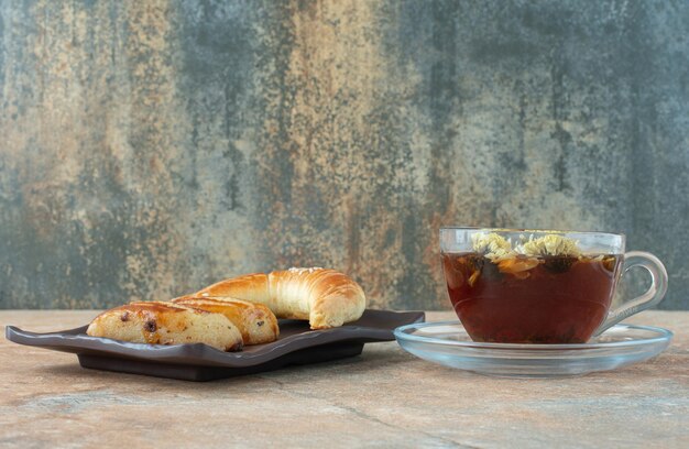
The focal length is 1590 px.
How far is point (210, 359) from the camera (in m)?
0.815
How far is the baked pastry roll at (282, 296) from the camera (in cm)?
94.5
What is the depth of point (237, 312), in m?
0.847
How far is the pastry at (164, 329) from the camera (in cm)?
80.7
